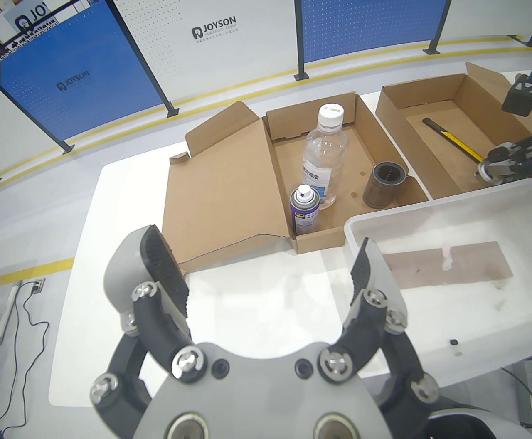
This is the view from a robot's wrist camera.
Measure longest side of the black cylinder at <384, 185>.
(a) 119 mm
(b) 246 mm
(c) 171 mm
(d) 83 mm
(d)

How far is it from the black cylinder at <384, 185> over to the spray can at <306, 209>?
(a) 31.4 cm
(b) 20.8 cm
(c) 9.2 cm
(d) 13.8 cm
(d)

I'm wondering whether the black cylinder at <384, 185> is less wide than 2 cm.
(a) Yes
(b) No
(b)

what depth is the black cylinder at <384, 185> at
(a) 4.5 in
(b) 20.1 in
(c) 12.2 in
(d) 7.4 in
(c)

